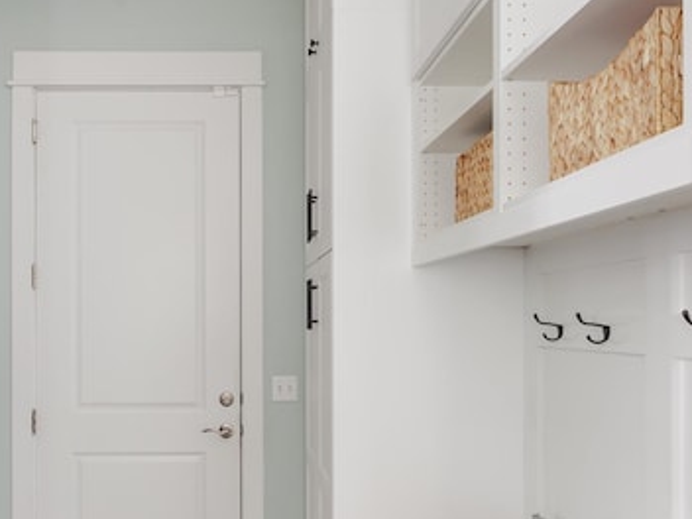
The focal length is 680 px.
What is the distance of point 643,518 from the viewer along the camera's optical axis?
57.8 inches

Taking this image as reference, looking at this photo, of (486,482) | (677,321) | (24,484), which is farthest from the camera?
(24,484)

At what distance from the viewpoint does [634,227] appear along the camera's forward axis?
5.15ft

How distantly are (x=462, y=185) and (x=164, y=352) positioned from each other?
141cm

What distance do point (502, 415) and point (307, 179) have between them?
1196 millimetres

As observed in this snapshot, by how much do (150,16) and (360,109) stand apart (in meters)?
1.22

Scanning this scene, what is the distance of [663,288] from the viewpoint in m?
1.45

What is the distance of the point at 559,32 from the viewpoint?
132cm

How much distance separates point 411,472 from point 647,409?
76 centimetres

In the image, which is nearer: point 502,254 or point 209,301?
point 502,254

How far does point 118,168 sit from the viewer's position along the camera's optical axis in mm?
2753

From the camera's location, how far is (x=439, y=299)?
6.91ft

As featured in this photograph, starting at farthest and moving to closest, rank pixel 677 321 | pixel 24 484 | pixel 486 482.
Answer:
pixel 24 484 > pixel 486 482 > pixel 677 321

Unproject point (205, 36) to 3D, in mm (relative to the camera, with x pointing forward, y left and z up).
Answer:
(2851, 586, 916)

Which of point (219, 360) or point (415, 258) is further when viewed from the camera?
point (219, 360)

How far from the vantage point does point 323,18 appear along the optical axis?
2380 mm

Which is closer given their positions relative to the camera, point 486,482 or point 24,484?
point 486,482

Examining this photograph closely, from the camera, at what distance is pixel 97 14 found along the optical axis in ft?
9.14

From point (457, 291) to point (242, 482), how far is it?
1235 mm

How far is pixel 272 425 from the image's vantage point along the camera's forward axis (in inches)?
108

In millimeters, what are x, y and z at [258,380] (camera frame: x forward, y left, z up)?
(2730, 356, -491)

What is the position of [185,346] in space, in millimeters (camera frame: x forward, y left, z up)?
(2719, 655, -357)

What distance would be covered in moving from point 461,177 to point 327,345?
0.64 meters
